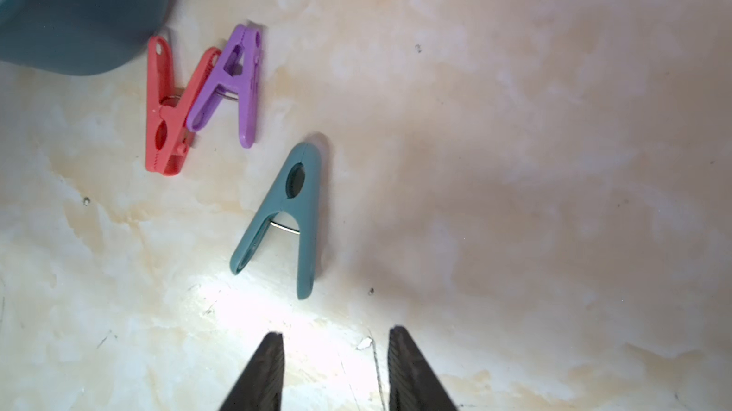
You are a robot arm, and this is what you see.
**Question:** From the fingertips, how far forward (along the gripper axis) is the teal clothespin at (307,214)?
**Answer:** 43mm

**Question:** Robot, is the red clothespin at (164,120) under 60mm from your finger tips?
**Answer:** No

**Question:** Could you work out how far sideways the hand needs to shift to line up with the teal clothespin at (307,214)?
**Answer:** Left by 13mm

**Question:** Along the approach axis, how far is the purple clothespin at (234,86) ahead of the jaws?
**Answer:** 72mm

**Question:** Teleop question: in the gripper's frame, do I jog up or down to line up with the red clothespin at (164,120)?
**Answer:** Up

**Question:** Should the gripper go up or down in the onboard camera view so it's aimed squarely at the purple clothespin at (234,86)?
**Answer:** Up

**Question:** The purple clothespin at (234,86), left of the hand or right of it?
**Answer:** Left

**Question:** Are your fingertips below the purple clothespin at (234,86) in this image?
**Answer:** Yes

